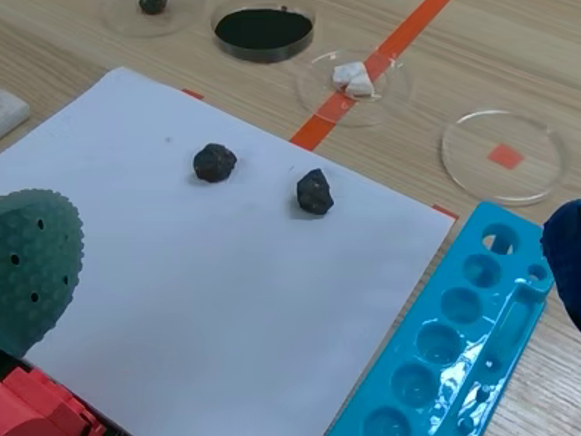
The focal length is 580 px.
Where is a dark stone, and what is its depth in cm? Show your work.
Position in the image: (315, 199)
Edges: (315, 170), (315, 214)
Apparent size = 214 - 170 = 44 px
Physical size: about 2.9 cm
Depth = focal length * physical size / apparent size = 580 * 2.9 / 44 = 38.2 cm
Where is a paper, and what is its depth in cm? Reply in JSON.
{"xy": [230, 314], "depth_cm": 33.6}
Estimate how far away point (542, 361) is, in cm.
32.5
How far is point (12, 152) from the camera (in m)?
0.41
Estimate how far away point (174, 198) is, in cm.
38.6
